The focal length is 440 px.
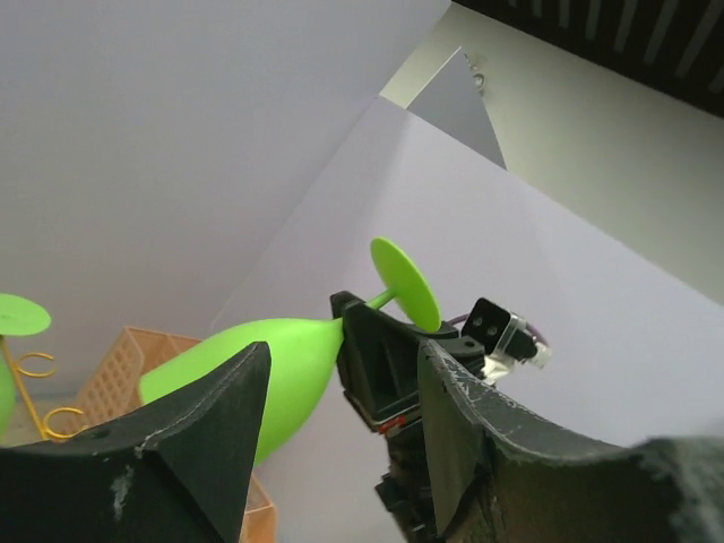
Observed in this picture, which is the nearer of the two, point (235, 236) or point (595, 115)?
point (235, 236)

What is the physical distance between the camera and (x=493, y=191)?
3.070 ft

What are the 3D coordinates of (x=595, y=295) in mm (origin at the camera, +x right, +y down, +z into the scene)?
(441, 39, 846)

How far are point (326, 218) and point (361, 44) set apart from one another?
15.34 inches

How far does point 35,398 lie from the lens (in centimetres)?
82.9

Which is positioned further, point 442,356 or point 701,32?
point 701,32

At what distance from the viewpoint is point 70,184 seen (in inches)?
26.51

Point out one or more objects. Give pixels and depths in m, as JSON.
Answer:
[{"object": "dark ceiling", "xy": [615, 46], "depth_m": 2.025}]

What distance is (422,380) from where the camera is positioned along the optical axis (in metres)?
0.133

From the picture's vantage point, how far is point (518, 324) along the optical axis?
1.149ft

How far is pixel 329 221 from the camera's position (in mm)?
1061

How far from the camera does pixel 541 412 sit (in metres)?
0.848

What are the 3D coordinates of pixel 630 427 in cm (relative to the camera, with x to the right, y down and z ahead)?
(48.0, 27.7, 79.5)

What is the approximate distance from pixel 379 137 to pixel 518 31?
178.7 cm

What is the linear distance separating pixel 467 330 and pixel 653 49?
218.3cm

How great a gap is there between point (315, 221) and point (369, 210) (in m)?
0.141

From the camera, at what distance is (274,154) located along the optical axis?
0.943 metres

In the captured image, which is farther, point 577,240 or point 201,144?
point 577,240
